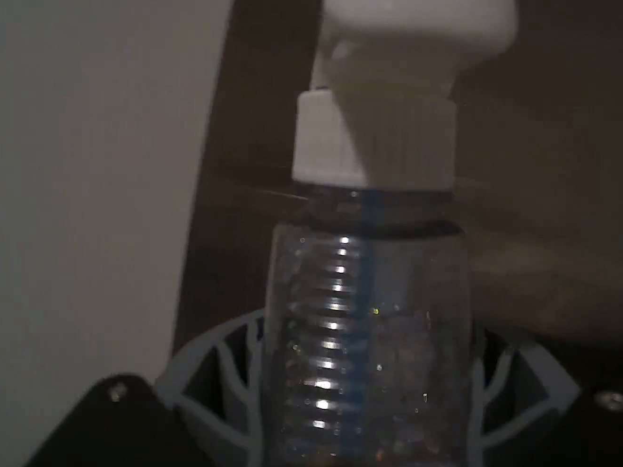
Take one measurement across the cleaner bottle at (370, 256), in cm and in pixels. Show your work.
Actual span ≈ 4.1 cm
Edge pixels: (272, 247), (468, 265)
Apparent span = √((468 − 272)² + (265 − 247)²) = 197 px
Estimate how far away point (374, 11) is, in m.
0.07
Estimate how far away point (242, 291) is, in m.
0.28
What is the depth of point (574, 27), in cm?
27.3
